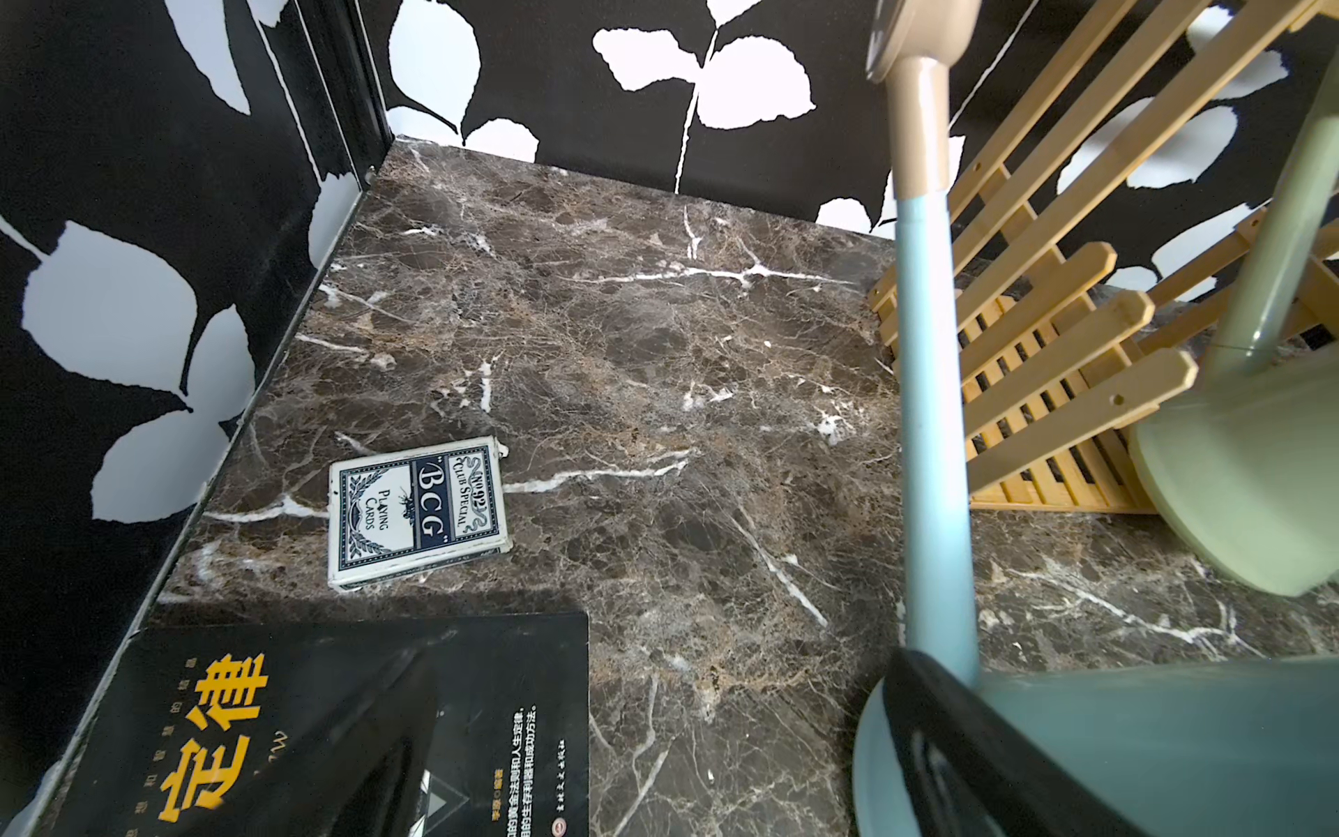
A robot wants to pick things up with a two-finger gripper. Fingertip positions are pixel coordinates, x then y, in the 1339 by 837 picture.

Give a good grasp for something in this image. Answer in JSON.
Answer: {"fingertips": [[420, 444], [428, 595]]}

